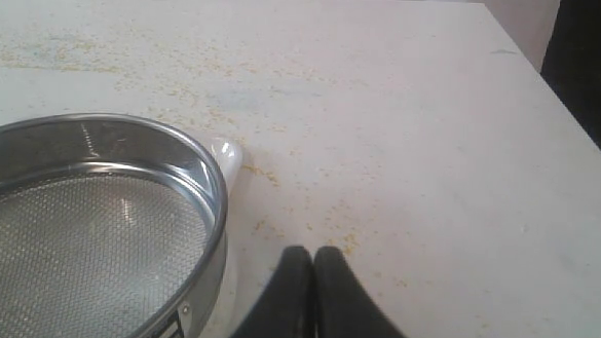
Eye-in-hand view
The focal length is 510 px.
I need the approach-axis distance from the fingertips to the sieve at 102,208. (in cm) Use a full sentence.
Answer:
To be level with the sieve at 102,208, the gripper must still advance 21.0 cm.
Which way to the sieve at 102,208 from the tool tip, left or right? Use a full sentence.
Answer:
Relative to my fingers, the sieve at 102,208 is on my left.
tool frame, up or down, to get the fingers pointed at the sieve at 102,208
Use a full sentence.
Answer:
In the gripper frame, pointing straight at the sieve at 102,208 requires the gripper to move down.
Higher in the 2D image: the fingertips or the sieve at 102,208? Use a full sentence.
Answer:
In the 2D image, the sieve at 102,208 appears higher than the fingertips.
